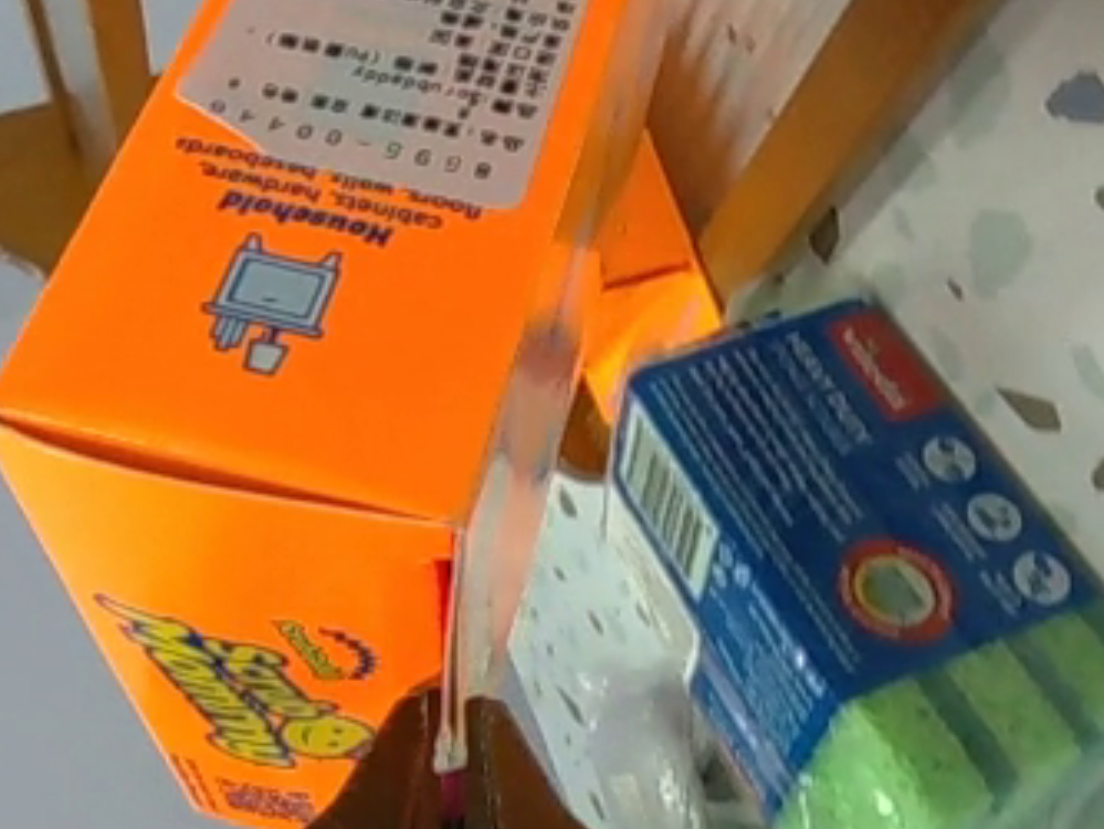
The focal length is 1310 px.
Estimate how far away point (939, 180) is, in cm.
27.3
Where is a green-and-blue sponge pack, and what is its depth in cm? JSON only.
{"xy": [923, 688], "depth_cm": 25.2}
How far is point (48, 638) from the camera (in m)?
0.794
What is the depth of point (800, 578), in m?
0.264
